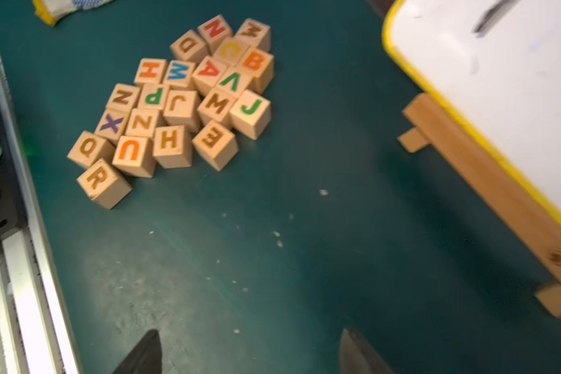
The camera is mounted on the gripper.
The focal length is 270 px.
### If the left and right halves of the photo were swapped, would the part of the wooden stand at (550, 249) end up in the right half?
no

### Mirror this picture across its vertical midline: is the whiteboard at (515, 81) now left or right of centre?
left

